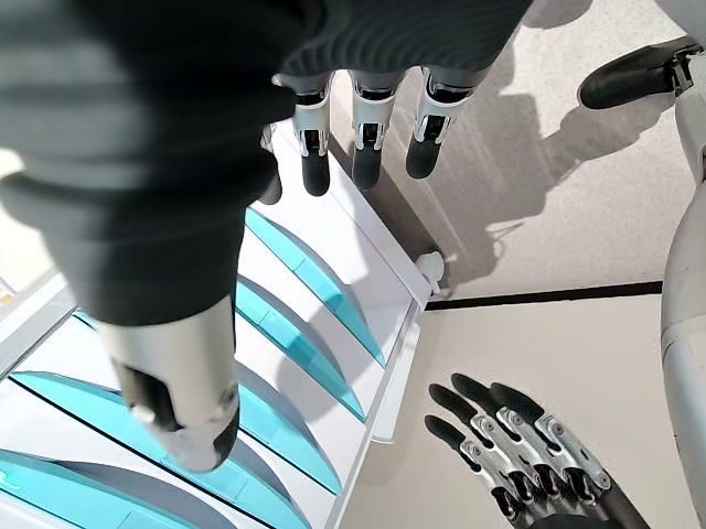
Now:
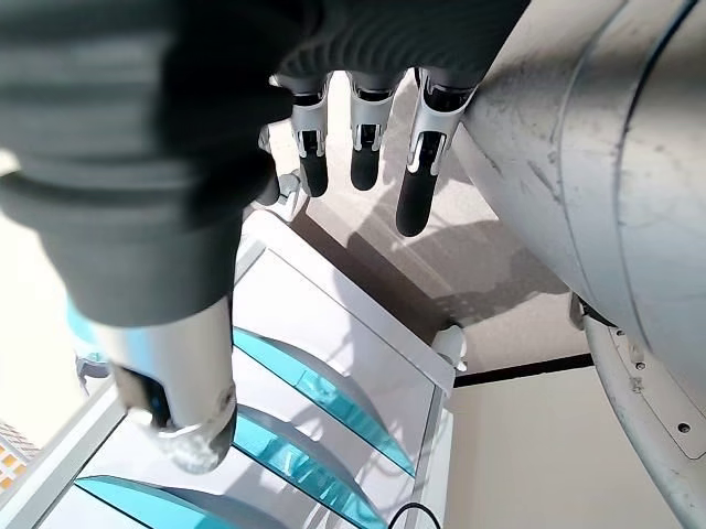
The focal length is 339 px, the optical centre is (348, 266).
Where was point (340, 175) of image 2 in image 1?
hidden
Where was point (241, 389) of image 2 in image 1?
[242, 266]
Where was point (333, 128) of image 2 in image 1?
hidden
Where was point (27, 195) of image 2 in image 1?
on the gripper
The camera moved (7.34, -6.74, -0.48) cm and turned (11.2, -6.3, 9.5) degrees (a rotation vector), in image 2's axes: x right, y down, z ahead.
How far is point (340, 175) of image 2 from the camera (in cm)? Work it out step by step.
Same point in image 1: hidden, so can't triangulate
Estimated depth ≈ 78.4 cm
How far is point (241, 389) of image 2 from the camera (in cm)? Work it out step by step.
Same point in image 1: (242, 266)
Lens distortion: small
Without the rotation = (242, 266) rotated by (-11.2, 6.3, -9.5) degrees = (287, 347)
Parallax in x = 287 - 241 = 46 px
Pixels from centre = 287 - 348 = -61 px
Depth = (focal length · move right - pixels from centre · move ahead) / parallax = (339 · 7.34 - (-61) · (-0.48)) / 46 = (2488.26 - 29.28) / 46 = 2458.98 / 46 = 53.5 cm
